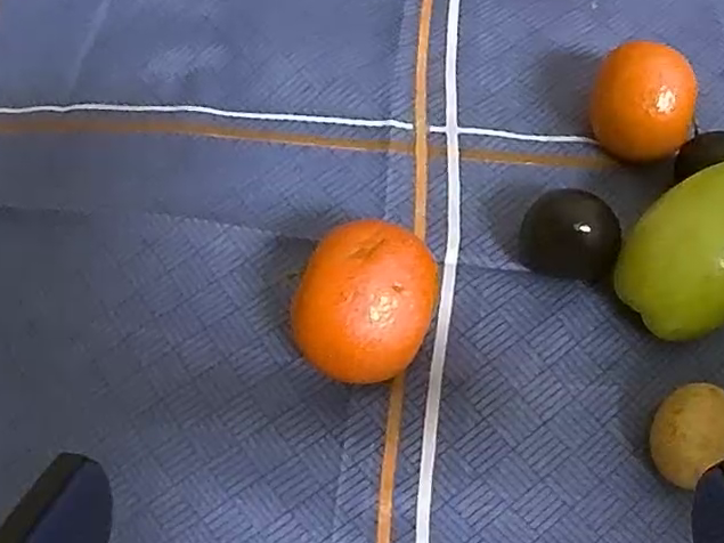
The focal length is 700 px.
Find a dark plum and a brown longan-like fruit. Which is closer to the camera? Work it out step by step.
Dark plum: pixel (568, 234), depth ≈ 17.8 cm
Brown longan-like fruit: pixel (696, 431), depth ≈ 15.6 cm
Comparison: 15.6 < 17.8
Closer to the camera: brown longan-like fruit
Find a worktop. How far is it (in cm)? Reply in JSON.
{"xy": [179, 159], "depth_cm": 21.5}
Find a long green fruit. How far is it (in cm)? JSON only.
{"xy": [701, 246], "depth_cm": 15.9}
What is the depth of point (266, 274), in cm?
19.8
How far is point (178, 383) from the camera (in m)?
0.185
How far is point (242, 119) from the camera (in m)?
0.221
